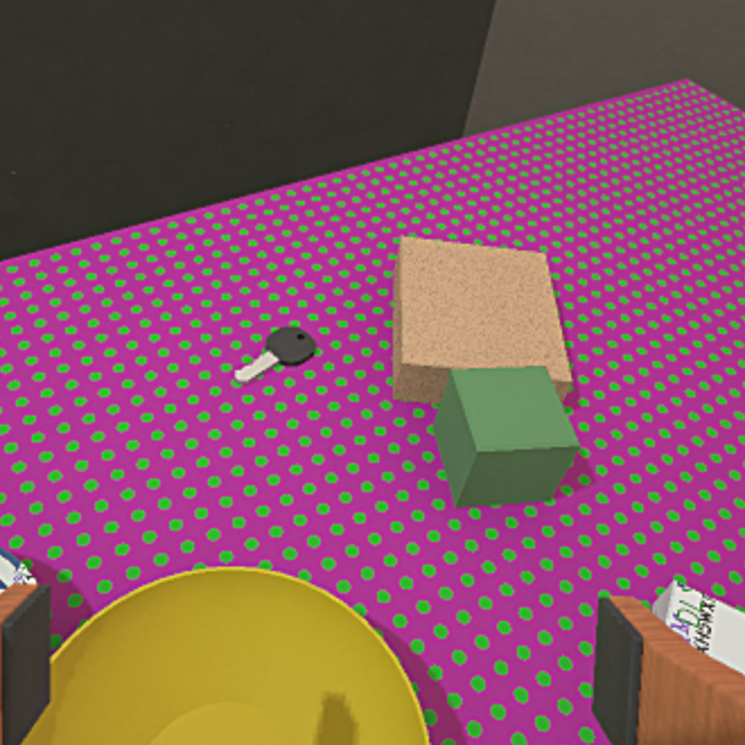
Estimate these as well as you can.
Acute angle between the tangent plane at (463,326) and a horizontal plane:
0 degrees
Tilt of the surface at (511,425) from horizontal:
0 degrees
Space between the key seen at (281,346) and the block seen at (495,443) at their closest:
7 cm
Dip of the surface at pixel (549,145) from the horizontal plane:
0 degrees
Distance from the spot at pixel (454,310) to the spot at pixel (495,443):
9 cm
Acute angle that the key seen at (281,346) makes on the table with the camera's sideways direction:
47 degrees
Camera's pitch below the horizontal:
47 degrees
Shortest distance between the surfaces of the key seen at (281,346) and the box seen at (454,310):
4 cm
